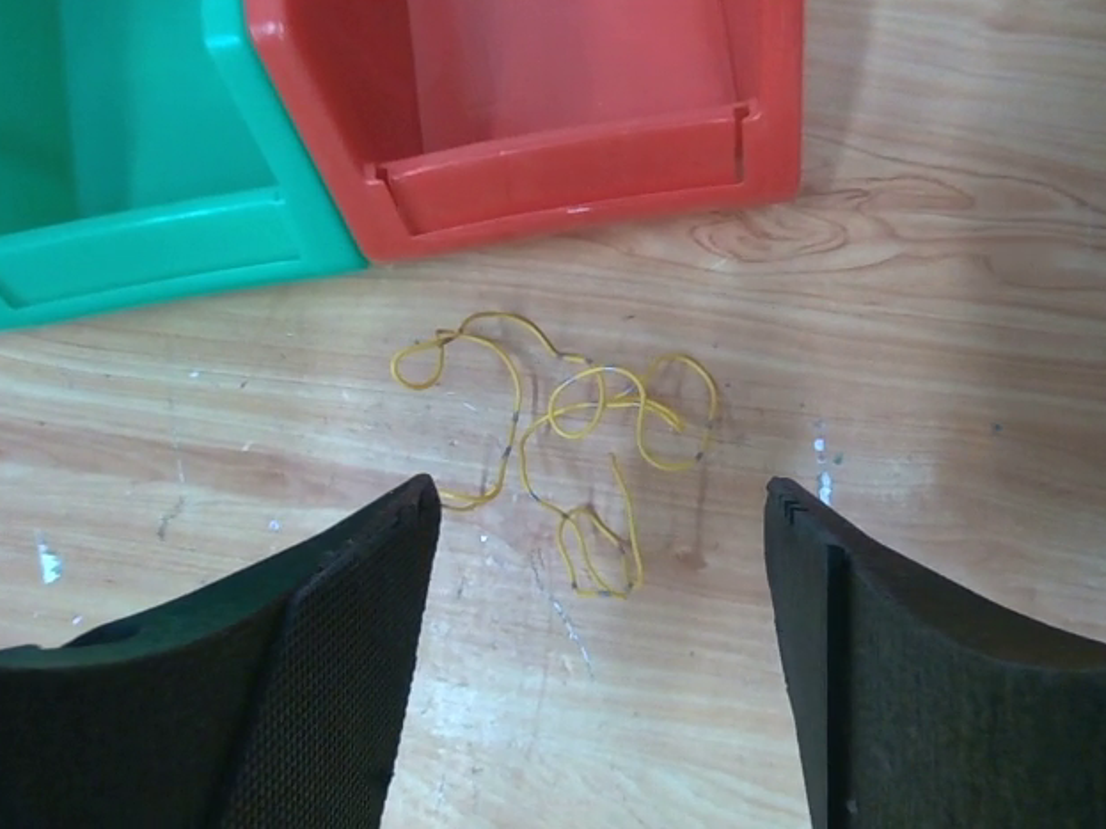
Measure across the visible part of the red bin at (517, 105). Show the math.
Physical span: about 12.1 cm
Edges: (293, 119), (799, 119)
Apparent span = 799 - 293 = 506 px
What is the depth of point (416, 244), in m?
0.21
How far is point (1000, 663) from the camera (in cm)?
6.0
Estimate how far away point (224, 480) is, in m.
0.25
